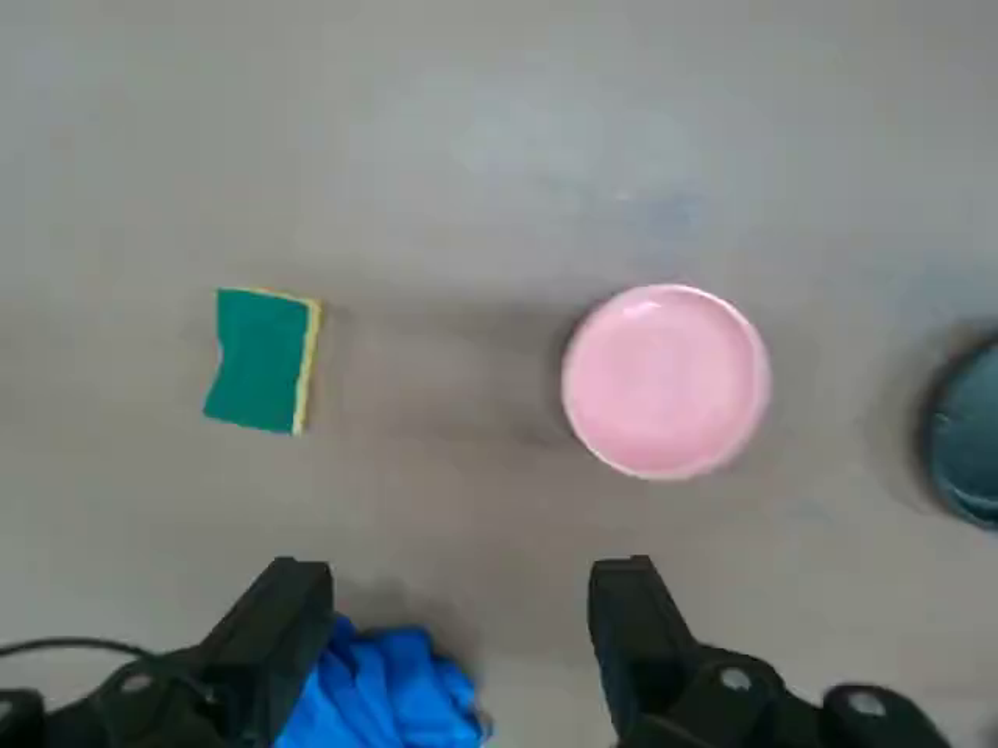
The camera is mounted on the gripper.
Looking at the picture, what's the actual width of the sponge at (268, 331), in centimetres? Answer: approx. 6.8 centimetres
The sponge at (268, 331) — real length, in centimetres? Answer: approx. 10.2 centimetres
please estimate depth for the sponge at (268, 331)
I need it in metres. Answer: approx. 0.440 metres
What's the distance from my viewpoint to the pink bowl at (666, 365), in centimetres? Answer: approx. 44.5 centimetres
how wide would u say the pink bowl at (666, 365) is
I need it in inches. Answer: approx. 5.4 inches
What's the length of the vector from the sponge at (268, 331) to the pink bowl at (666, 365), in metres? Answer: approx. 0.293 metres
